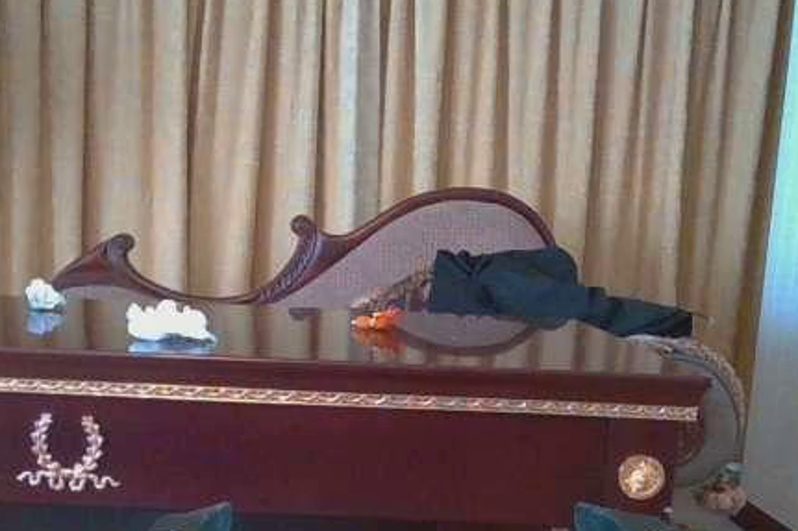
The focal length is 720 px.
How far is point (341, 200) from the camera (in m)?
2.657
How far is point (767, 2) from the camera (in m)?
2.619
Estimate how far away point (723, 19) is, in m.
2.651
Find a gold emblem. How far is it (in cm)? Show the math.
Location: (643, 474)
Edges: (619, 477), (665, 477)
Apparent size = 665 − 619 = 46 px
Physical size ≈ 4.3 cm
Distance from the camera = focal length × physical size / apparent size = 720 × 4.3 / 46 = 67.3 cm
